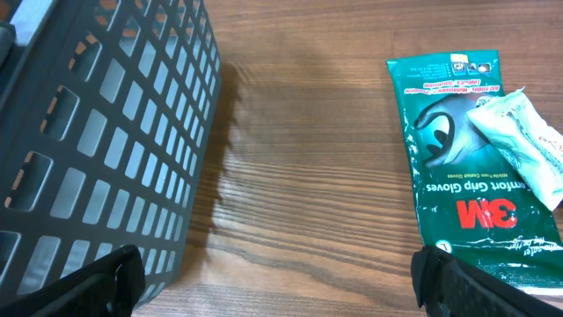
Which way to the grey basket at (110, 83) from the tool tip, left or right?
left
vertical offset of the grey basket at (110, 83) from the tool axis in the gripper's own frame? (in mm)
37 millimeters up
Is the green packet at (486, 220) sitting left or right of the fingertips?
right
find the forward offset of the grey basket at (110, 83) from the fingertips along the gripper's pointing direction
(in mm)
about 109 millimeters
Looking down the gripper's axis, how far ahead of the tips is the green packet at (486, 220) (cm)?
about 17.1 centimeters
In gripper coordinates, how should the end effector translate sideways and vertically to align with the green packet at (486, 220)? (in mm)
216 millimeters right / 118 millimeters down
